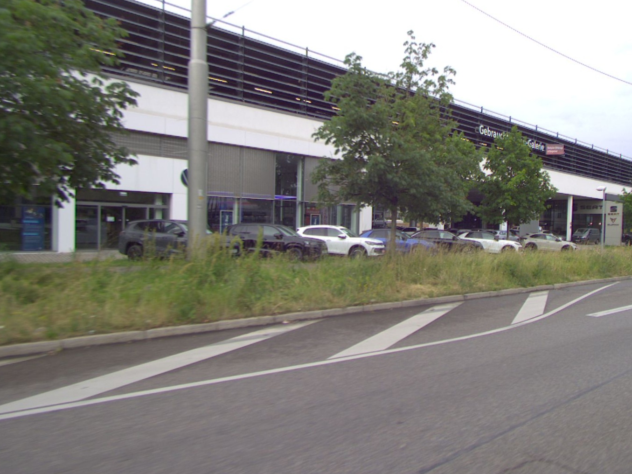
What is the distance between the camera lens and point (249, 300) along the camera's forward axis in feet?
28.2

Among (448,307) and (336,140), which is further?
(336,140)

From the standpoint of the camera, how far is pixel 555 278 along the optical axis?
49.6 feet

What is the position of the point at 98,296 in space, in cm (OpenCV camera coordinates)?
(-367, 96, 827)

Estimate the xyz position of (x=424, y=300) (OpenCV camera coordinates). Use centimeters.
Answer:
(258, 145, 1076)

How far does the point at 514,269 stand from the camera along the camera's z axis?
47.4 ft

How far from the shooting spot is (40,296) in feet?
26.8

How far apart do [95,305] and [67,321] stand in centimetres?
73

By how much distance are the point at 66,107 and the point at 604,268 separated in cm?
1896

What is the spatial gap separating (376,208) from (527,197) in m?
22.8

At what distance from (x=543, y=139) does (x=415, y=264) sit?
163 feet

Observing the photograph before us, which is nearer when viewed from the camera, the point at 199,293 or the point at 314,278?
the point at 199,293

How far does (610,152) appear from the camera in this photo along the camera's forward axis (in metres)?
62.4

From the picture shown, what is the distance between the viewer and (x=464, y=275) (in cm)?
1347

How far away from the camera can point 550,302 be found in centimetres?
1100

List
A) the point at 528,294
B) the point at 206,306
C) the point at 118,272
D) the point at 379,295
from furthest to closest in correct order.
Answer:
the point at 528,294, the point at 379,295, the point at 118,272, the point at 206,306

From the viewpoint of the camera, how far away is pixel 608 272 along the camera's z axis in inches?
690

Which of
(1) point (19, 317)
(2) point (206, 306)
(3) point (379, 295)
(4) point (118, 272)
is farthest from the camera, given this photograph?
(3) point (379, 295)

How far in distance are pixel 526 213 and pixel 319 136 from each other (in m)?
25.7

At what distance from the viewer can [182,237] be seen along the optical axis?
11819 millimetres

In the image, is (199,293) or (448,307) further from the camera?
(448,307)

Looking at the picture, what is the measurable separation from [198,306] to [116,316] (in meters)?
1.23

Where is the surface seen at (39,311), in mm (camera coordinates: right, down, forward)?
(-4153, 1084, 7452)
